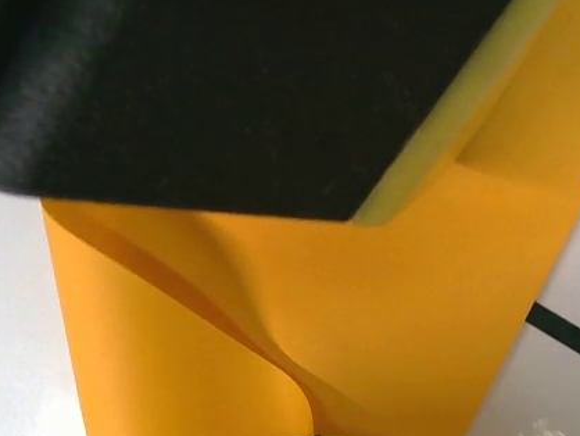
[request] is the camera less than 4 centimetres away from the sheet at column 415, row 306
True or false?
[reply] False
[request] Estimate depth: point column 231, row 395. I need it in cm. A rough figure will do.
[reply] 10
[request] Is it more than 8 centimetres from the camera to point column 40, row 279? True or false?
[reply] True
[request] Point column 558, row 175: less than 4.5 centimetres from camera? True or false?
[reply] False
